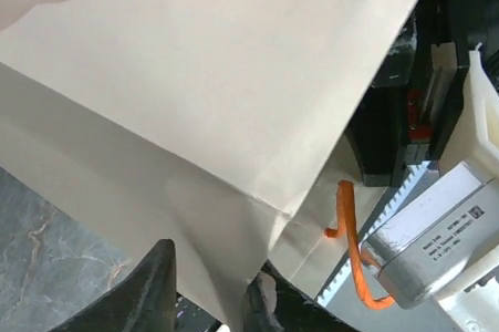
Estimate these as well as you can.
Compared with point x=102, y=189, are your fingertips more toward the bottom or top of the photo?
bottom
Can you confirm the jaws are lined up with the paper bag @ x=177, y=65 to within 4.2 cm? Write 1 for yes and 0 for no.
0
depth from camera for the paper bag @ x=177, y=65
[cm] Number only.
10.4
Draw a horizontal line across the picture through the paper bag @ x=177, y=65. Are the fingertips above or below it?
below
